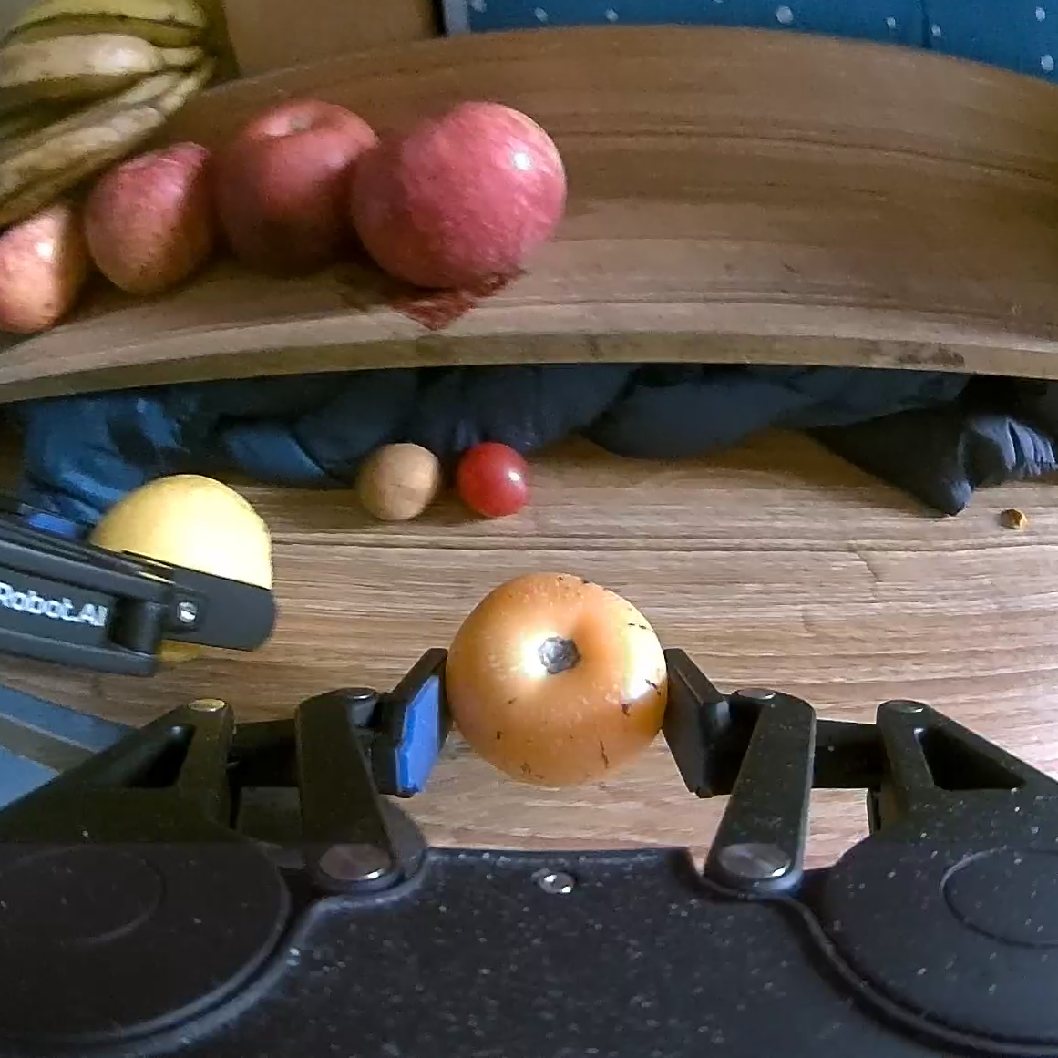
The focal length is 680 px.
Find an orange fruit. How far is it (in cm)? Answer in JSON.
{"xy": [558, 678], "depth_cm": 12.1}
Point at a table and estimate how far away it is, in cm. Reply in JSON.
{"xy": [913, 603], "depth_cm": 20.0}
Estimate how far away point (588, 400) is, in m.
0.231
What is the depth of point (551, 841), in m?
0.166
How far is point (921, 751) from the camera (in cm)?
7.4
